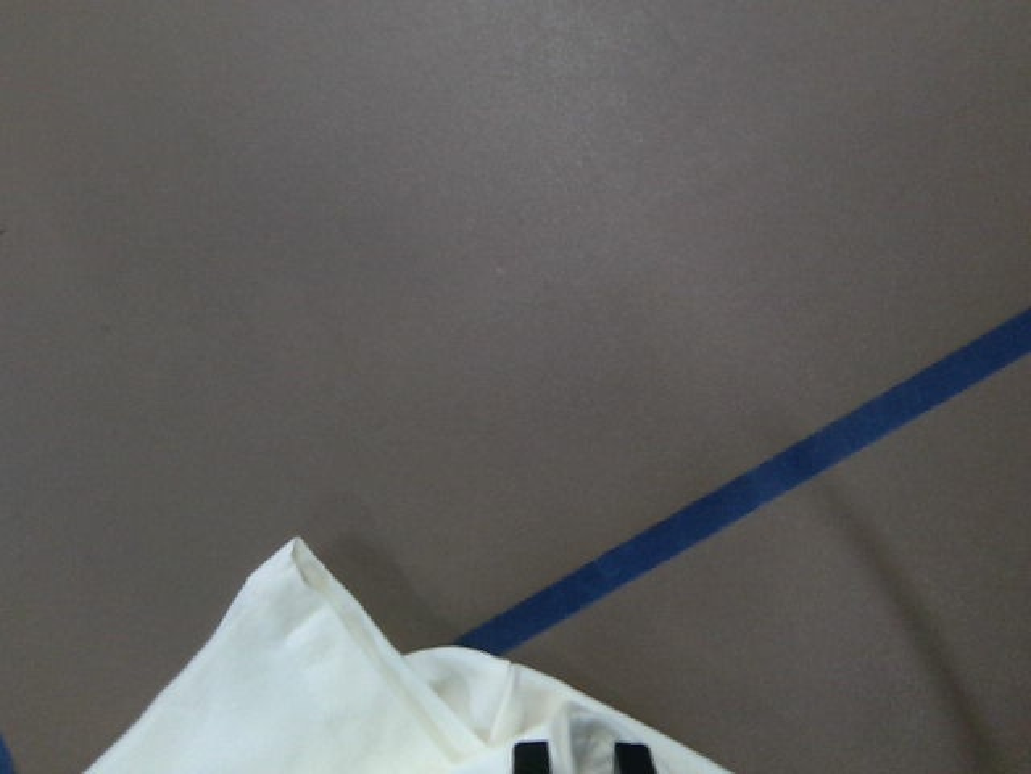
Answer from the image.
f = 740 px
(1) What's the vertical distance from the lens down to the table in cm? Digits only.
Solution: 21.2
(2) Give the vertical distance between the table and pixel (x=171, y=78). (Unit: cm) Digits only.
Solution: 0.0
